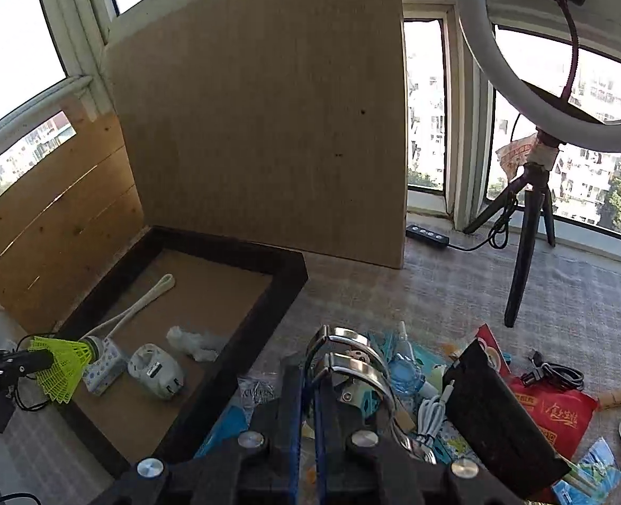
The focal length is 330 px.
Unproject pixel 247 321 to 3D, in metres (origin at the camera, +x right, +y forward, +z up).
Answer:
(-0.071, 0.355, -0.076)

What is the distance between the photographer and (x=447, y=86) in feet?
1.243

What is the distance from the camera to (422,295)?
396mm

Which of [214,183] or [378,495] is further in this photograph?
[214,183]

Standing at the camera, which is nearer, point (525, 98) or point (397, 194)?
point (525, 98)

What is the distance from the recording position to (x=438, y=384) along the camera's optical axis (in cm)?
27.0

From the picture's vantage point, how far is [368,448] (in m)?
0.070

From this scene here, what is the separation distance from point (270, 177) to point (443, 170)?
0.271m

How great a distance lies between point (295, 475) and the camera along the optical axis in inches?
2.56

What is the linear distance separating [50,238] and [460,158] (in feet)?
2.398

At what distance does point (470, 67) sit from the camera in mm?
310

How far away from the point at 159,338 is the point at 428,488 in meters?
0.440

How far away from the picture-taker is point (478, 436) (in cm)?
22.0

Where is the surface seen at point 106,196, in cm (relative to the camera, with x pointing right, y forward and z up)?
(-43.9, 60.1, 13.4)

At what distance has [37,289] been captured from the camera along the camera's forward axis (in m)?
0.468

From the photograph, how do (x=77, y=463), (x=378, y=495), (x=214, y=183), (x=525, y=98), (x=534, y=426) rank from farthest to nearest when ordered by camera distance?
(x=214, y=183)
(x=77, y=463)
(x=525, y=98)
(x=534, y=426)
(x=378, y=495)

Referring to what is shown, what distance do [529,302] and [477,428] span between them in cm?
21.1
